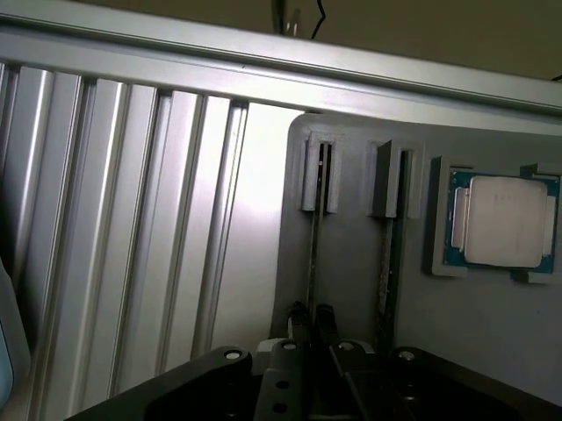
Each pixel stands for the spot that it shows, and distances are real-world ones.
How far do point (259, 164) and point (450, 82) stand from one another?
0.111 m

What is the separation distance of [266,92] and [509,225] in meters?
0.138

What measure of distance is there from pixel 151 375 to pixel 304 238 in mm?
109

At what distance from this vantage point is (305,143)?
0.580 ft

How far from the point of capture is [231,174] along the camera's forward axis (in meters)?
0.184

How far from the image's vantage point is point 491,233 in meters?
0.165

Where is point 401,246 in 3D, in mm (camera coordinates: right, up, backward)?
(60, -16, -171)

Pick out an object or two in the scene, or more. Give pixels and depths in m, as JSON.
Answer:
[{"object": "ram", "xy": [314, 238], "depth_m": 0.176}, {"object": "square silver processor", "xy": [502, 220], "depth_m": 0.165}, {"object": "grey holder", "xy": [351, 262], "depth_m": 0.177}]

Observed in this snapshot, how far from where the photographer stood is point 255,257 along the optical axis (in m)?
0.182

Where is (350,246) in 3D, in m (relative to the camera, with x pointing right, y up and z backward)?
(0.036, -0.016, -0.177)

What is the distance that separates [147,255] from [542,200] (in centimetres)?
20.0

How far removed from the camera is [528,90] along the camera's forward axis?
7.24 inches

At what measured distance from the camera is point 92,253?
0.180m

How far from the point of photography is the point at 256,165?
7.16 inches

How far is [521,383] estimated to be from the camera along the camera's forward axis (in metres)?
0.177
